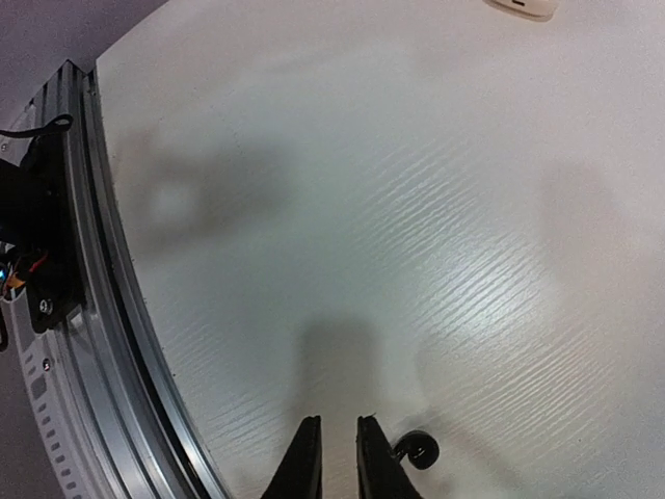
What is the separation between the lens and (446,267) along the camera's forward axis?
16.1 centimetres

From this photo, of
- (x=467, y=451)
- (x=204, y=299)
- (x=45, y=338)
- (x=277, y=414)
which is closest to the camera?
(x=467, y=451)

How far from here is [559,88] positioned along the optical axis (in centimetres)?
16.6

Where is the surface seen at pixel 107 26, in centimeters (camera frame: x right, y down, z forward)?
(-26.6, -26.1, 30.0)

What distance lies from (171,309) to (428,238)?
0.482 ft

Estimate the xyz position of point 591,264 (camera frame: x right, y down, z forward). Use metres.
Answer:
(0.127, 0.008, 0.143)

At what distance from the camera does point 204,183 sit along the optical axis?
204 millimetres

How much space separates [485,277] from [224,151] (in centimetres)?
16.4

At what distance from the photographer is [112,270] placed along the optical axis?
0.693ft

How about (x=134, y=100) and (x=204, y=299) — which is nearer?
(x=204, y=299)

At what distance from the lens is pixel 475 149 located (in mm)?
170

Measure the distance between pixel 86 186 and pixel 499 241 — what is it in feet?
0.97

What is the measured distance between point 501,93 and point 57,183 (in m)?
0.34

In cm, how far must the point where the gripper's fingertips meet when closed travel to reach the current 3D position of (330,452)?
7.5

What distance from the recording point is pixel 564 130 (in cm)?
16.0

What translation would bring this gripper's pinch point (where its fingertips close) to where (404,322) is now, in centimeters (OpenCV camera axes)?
(3.1, -1.8, 6.6)

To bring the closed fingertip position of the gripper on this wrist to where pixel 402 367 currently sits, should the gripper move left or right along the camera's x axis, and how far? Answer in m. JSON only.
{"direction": "right", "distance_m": 0.030}

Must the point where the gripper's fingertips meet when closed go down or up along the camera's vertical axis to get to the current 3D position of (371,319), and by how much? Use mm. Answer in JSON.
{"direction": "up", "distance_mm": 19}

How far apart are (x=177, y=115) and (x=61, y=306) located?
16.2 centimetres

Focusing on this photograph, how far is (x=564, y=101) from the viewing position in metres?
0.16

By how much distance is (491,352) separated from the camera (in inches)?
5.77

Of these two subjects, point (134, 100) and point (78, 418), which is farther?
point (134, 100)

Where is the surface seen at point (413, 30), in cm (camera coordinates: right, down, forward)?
(5.1, -14.2, 19.7)

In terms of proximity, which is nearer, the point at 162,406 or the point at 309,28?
the point at 162,406

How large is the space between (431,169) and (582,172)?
0.277ft

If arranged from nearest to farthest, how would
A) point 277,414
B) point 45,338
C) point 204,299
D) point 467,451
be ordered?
point 467,451, point 277,414, point 204,299, point 45,338

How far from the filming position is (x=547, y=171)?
6.24 inches
